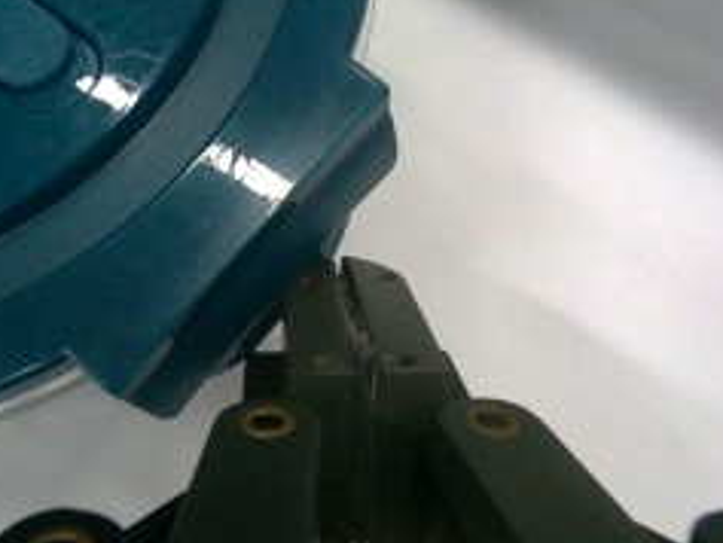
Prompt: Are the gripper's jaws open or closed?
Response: The gripper's jaws are closed, or very nearly so.

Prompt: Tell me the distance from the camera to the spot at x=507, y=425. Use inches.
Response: 2.9 inches.

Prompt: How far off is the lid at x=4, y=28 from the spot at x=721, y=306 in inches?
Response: 5.9 inches.

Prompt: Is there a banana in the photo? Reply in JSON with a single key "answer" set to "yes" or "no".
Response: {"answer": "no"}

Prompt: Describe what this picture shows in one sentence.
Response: A dark robotic gripper is beside a shiny teal-blue round lid with a protruding tab, over a plain white surface.

